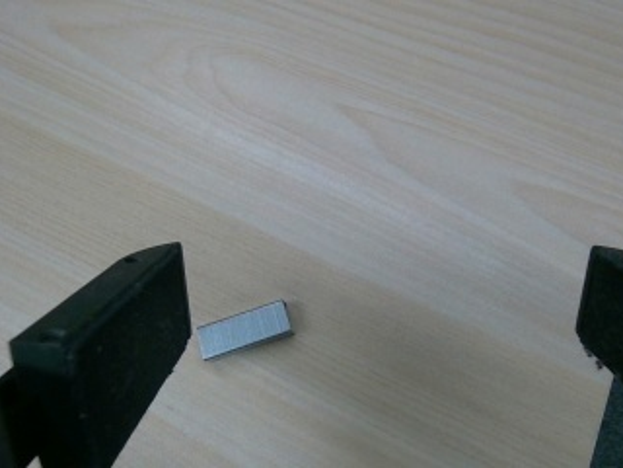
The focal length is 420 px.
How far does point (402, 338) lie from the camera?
159mm

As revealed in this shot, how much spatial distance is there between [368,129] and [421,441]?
0.129 meters

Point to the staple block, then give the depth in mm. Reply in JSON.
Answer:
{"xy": [244, 328], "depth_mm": 158}

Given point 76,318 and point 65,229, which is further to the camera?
point 65,229

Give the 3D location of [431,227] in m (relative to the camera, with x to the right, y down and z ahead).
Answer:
(0.050, -0.003, 0.171)

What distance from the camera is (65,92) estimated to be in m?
0.216

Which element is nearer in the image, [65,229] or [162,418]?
[162,418]

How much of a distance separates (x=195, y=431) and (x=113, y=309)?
4.26 inches

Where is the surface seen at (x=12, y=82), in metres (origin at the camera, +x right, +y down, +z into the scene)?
(-0.148, -0.075, 0.221)

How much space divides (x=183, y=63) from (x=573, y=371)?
0.218 meters

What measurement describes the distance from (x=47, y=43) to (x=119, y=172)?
0.090m

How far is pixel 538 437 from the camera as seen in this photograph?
0.467 ft

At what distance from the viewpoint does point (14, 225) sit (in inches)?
7.67

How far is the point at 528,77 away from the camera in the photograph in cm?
18.8

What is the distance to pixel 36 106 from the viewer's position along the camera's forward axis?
215mm

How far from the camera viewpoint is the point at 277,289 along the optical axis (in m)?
0.171

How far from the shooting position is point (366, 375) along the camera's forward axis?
15.7 cm
